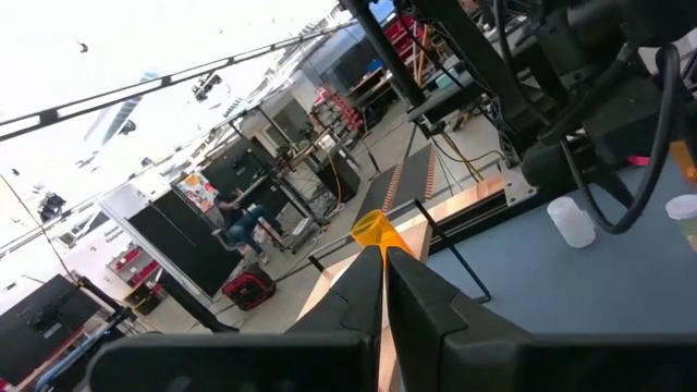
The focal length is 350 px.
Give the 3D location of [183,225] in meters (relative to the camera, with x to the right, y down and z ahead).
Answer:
(-1.904, 0.303, 3.978)

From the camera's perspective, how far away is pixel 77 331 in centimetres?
258.5

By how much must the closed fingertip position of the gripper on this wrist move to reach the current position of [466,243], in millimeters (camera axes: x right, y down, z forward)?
(188, 57, 498)

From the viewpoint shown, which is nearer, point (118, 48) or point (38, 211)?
point (118, 48)

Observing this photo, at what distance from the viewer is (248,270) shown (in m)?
3.457

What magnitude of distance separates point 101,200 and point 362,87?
10.971 ft

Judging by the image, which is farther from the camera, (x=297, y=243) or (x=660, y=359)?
(x=297, y=243)

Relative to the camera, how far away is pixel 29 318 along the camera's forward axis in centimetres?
246.1

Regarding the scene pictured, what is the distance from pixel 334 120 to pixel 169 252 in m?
2.546

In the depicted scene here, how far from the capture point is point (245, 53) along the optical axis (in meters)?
4.118

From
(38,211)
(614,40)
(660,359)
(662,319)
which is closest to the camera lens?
(660,359)

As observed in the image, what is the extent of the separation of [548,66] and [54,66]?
11.723ft

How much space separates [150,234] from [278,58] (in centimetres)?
259.0

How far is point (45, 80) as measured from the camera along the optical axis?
280.6 centimetres

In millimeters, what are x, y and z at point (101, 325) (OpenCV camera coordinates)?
(-1922, 968, 2684)

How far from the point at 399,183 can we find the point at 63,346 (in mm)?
2992

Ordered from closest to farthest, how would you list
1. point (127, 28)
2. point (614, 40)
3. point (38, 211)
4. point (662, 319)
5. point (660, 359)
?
point (660, 359), point (614, 40), point (662, 319), point (127, 28), point (38, 211)

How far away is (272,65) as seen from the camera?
14.620ft

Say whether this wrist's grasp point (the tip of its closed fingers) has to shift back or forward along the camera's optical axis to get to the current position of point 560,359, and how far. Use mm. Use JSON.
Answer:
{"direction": "back", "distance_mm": 75}

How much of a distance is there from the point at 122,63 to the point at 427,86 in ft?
10.977

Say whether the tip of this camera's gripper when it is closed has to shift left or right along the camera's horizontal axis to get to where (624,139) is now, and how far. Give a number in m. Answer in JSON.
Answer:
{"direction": "right", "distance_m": 0.195}

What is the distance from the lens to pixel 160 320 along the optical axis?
3.639m

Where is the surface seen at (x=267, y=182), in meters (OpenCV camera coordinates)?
(-0.947, -0.190, 3.970)

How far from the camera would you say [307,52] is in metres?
4.507

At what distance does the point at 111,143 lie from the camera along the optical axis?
3838mm

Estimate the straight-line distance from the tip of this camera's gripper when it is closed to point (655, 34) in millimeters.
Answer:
252

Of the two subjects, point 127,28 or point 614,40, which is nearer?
point 614,40
